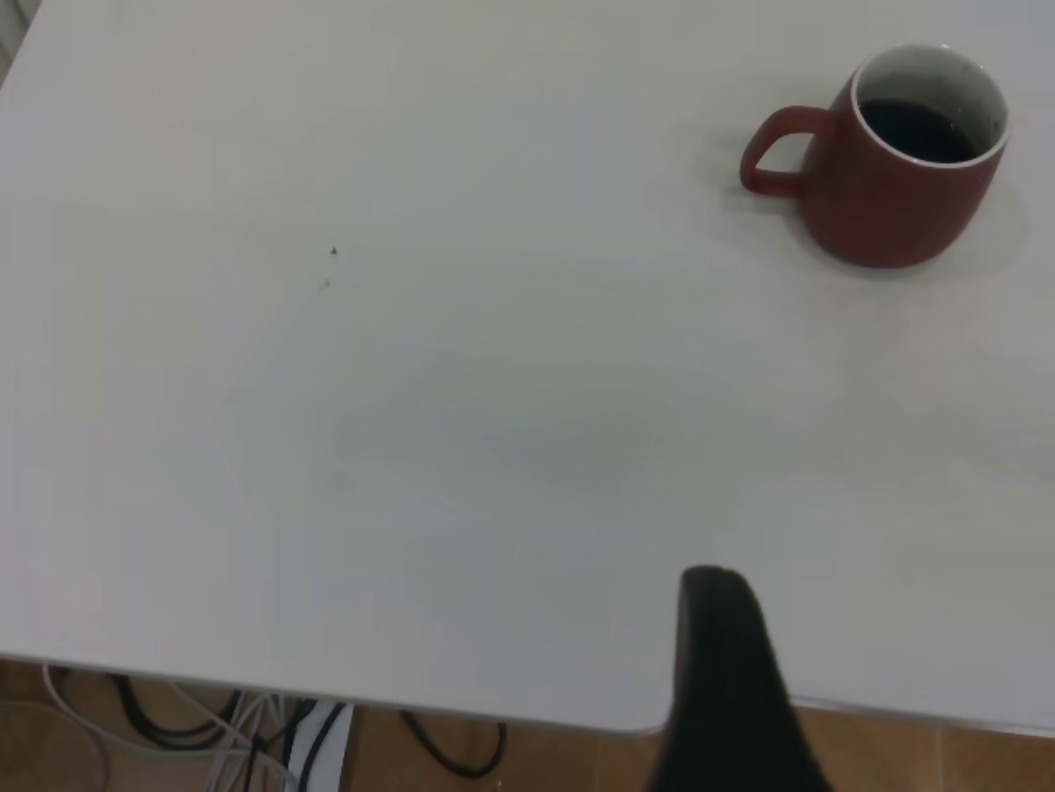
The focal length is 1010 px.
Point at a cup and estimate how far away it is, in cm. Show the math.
Pixel: (899, 157)
Edge pixels: (833, 104), (973, 214)
Size in pixels = sqrt((973 - 833)^2 + (214 - 104)^2) = 178 px
Physical size ≈ 9.0 cm
Distance = focal length * physical size / size in pixels = 1010 * 9.0 / 178 = 51.1 cm
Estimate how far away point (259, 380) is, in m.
0.518
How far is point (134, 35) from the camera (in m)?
0.615
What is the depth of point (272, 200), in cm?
56.6
